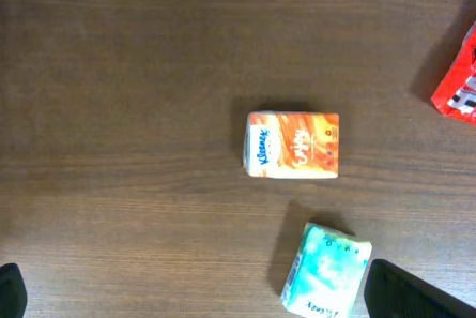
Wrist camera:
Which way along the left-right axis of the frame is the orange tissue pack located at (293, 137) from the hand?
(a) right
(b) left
a
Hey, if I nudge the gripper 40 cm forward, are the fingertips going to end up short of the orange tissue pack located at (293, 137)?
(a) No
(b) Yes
a
